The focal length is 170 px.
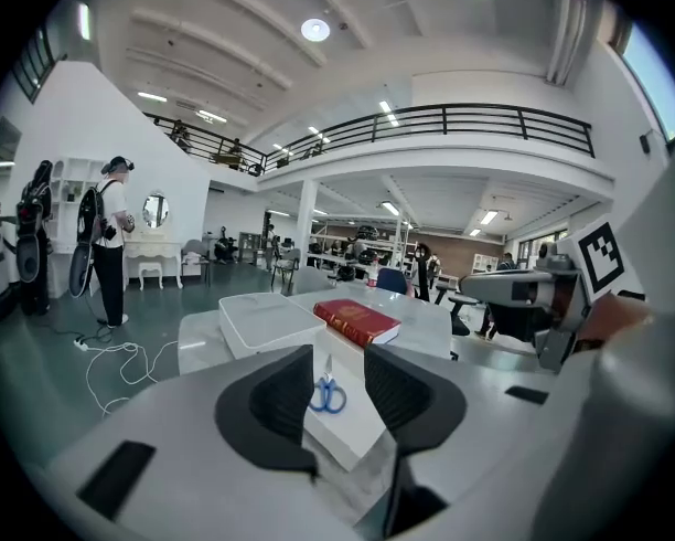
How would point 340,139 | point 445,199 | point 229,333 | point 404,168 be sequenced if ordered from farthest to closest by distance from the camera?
point 445,199, point 340,139, point 404,168, point 229,333

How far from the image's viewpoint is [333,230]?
546.2 centimetres

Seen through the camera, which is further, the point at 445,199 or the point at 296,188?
the point at 296,188

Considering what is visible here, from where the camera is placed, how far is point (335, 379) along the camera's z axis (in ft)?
1.030

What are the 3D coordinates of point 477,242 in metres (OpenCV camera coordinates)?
(5.310, -1.045, 5.189)

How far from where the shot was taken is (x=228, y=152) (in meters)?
3.878

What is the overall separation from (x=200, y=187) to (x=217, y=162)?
7.400 feet

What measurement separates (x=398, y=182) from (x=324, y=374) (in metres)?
4.015

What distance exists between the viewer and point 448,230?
579.2 centimetres

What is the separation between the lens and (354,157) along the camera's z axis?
8.571 feet

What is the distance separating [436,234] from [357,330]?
271.33 inches

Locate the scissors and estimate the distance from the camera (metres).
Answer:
[328, 394], 0.263 metres

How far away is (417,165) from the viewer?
80.90 inches

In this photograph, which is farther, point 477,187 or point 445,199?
point 445,199

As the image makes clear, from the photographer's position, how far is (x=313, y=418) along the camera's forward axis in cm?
18.4

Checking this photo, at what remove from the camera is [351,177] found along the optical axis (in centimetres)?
292.6

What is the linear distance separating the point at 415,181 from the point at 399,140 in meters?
1.279

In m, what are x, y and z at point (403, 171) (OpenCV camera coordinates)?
(1.051, -1.589, 2.333)
